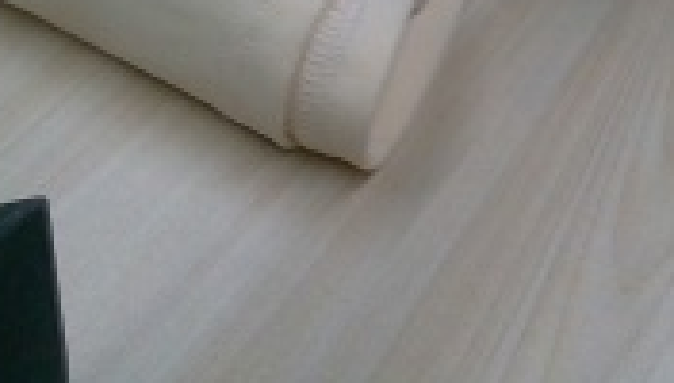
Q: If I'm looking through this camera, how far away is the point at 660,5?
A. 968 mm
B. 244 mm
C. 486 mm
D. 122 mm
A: B.
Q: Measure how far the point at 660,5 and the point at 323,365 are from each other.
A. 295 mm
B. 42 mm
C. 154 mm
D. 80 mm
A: C.
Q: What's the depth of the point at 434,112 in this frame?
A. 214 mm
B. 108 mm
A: A.
